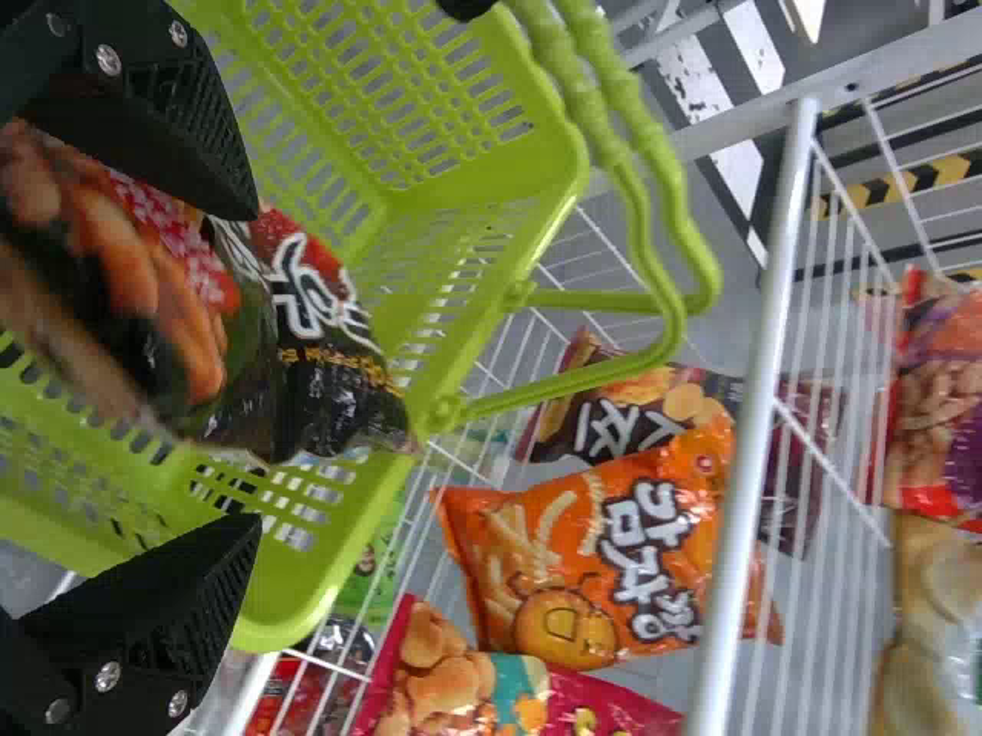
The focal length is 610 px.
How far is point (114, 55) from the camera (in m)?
0.101
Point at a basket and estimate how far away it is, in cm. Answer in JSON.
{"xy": [410, 131], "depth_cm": 43.7}
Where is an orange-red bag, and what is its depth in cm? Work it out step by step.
Position in the image: (588, 566)
Opposite edges: (585, 472), (632, 654)
Apparent size = sqrt((632 - 585)**2 + (654 - 472)**2) = 188 px
Physical size ~ 13.8 cm
Depth = focal length * physical size / apparent size = 610 * 13.8 / 188 = 44.8 cm
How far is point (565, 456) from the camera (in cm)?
52.2
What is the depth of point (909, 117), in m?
2.795
